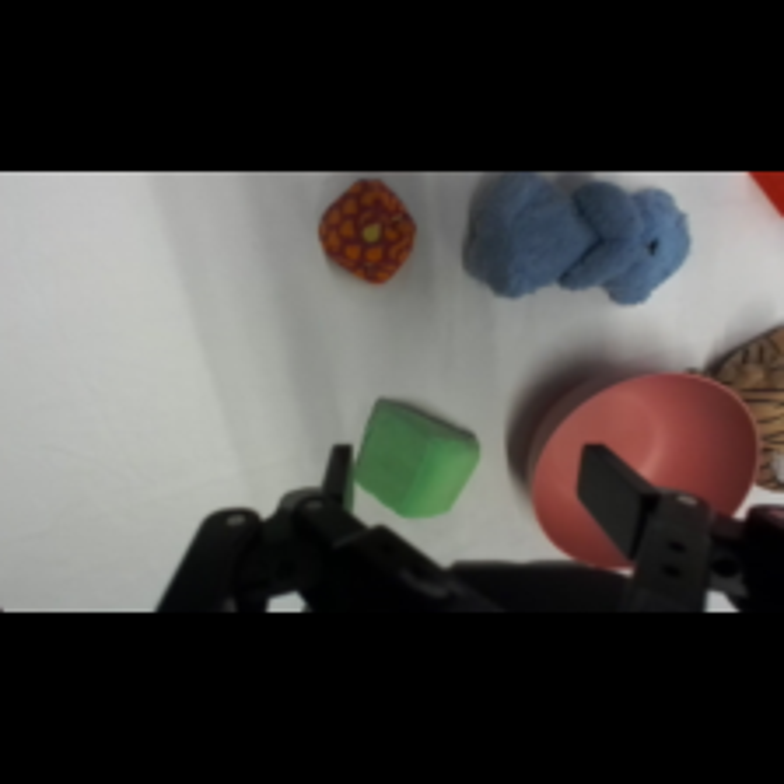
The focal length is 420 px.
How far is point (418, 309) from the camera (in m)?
0.34
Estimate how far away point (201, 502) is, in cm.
39.7
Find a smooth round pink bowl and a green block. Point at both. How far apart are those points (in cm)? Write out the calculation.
Smooth round pink bowl: pixel (691, 435), depth ≈ 35.9 cm
Green block: pixel (414, 463), depth ≈ 34.1 cm
Gap in the image plane ≈ 23.7 cm
Depth gap = 35.9 - 34.1 = 1.8 cm
Straight-line distance = √(gap in the image plane² + depth gap²) = √(23.7² + 1.8²) = 23.8 cm
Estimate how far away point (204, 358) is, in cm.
35.0
